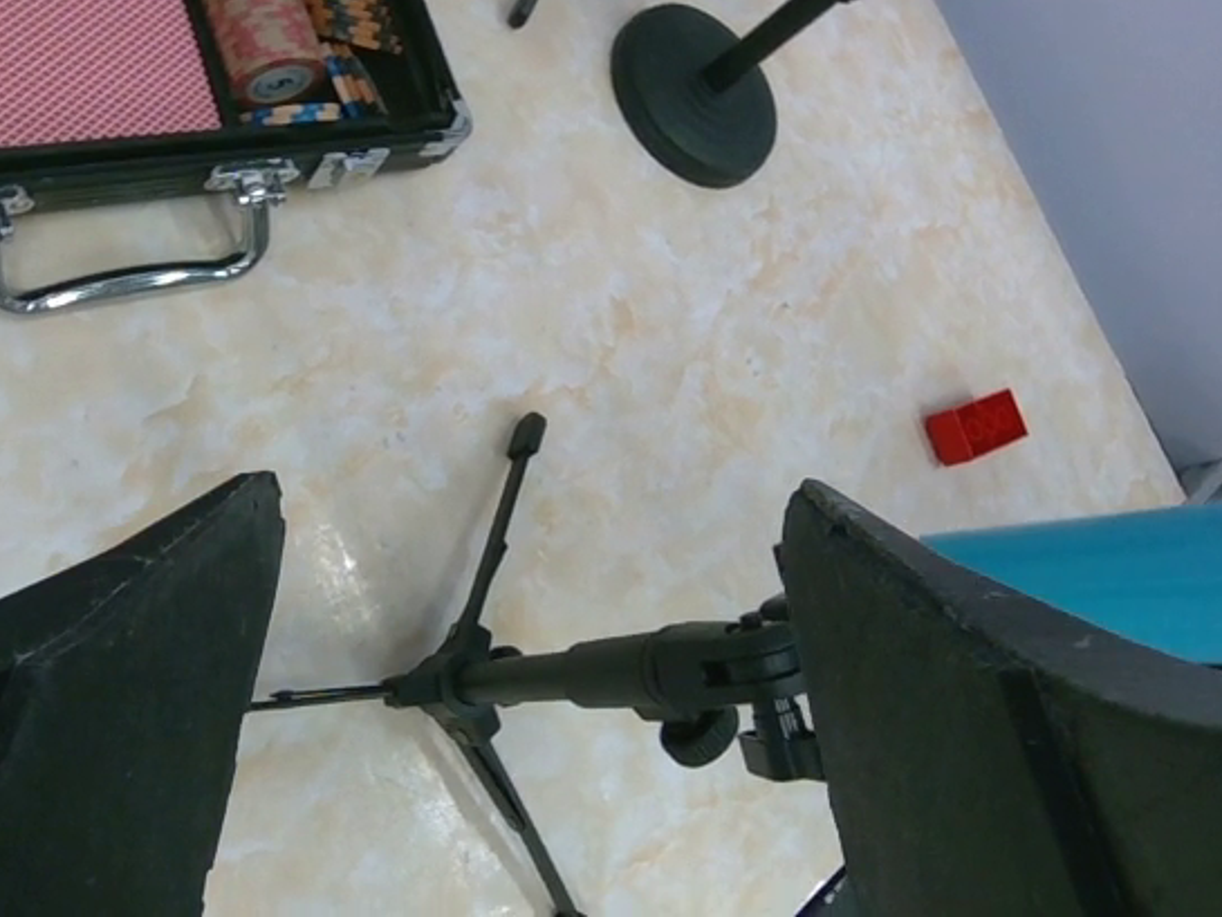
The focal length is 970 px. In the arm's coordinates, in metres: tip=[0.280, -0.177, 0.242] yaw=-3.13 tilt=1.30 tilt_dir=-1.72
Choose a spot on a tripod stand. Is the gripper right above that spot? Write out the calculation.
Tripod stand: at (693, 669)
Spot straight below the gripper: (201, 656)
Offset right in the picture ≈ 0.078 m
Offset up in the picture ≈ -0.015 m
Picture right, in the arm's axes = (cos(yaw), sin(yaw)) = (cos(-3.13), sin(-3.13)) = (-1.000, -0.012)
Picture up, in the arm's axes = (-sin(yaw), cos(yaw)) = (0.012, -1.000)
Move = offset right × picture right + offset up × picture up = 0.078 × (-1.000, -0.012) + (-0.015) × (0.012, -1.000) = (-0.078, 0.014) m
Target = tip + move = (0.280, -0.177) + (-0.078, 0.014) = (0.202, -0.163) m
Length of the move = √((-0.078)² + 0.014²) = 0.079 m
Lined up (within 0.02 m)? 0.079 ≥ 0.02, so no
